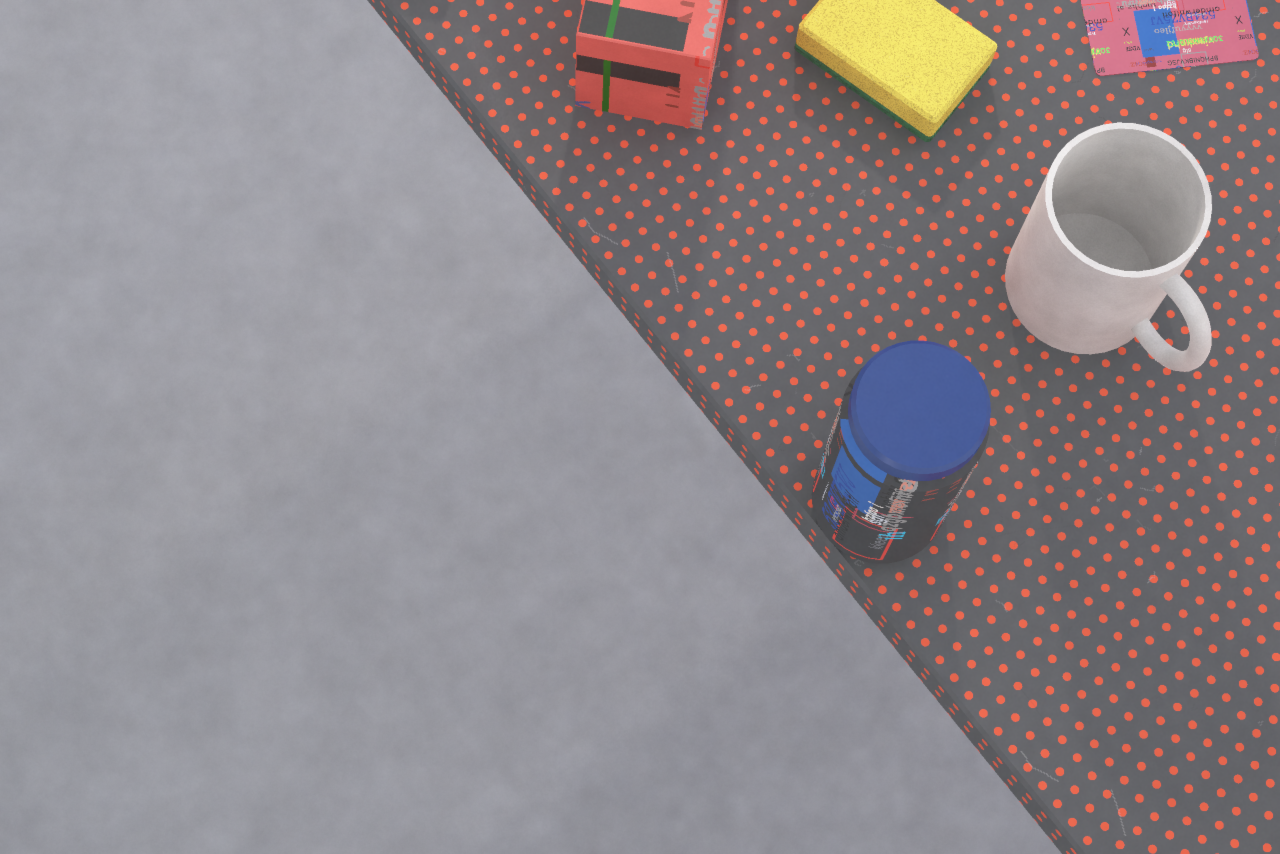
The straight-line distance between the mug @ column 1120, row 225 and the sponge @ column 898, row 56 is 0.14 metres.
The straight-line distance between the jar @ column 900, row 451 and pixel column 913, row 507 is 0.05 metres.
The straight-line distance between pixel column 670, row 43 and pixel column 355, row 590 is 1.05 metres.
The straight-line distance between pixel column 76, row 513 and pixel column 155, row 688 is 0.17 metres.
The straight-line distance between pixel column 870, row 628 and pixel column 1233, row 41 is 0.95 metres.
Between pixel column 670, row 43 and pixel column 155, row 688, the one closer to the camera is pixel column 670, row 43.
The camera is separated from the sponge @ column 898, row 56 by 1.21 metres.
